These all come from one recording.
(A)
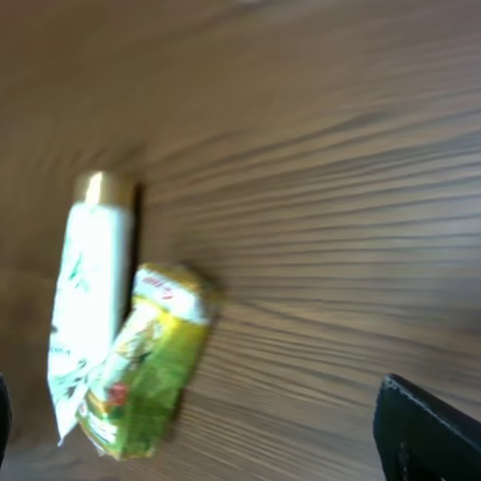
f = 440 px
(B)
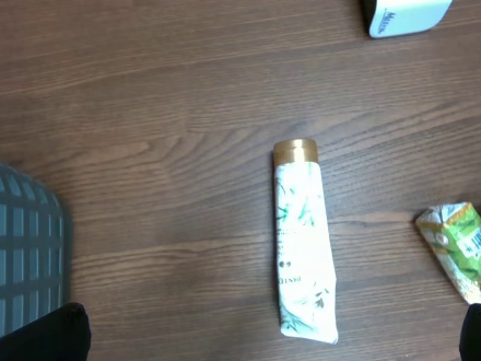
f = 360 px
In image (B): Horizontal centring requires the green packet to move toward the left.
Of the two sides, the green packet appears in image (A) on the left.
